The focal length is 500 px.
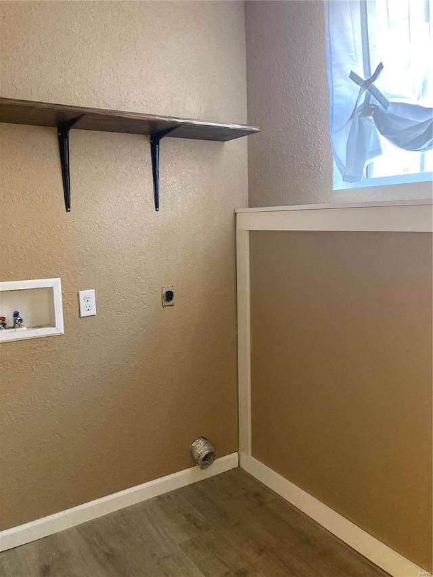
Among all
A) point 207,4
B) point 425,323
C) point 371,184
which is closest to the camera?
point 425,323

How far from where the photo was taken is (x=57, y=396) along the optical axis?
2.00 metres

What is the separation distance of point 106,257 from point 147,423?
77 cm

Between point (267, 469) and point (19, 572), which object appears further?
point (267, 469)

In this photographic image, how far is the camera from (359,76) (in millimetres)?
1826

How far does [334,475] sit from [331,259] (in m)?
0.87

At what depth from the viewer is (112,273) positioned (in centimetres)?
208

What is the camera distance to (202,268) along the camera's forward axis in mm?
2336

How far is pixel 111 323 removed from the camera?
211 cm

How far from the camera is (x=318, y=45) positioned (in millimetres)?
2021

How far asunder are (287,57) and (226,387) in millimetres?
1562

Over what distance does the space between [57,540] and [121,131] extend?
167 cm

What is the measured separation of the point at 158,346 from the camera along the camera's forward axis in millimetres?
2242

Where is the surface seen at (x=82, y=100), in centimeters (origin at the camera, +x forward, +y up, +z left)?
(195, 74, 52)

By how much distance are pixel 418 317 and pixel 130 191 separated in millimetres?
1235

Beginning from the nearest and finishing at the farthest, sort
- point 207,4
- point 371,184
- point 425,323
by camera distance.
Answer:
point 425,323 < point 371,184 < point 207,4

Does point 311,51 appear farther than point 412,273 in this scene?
Yes

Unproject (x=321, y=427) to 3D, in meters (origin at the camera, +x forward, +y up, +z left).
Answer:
(2.04, -0.57, -0.43)

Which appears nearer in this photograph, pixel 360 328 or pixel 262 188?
pixel 360 328

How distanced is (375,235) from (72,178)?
1166 mm

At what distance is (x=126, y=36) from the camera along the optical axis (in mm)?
2031

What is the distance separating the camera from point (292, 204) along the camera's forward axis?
222 cm

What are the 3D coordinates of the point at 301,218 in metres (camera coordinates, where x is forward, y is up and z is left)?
(2.03, 0.29, -0.35)
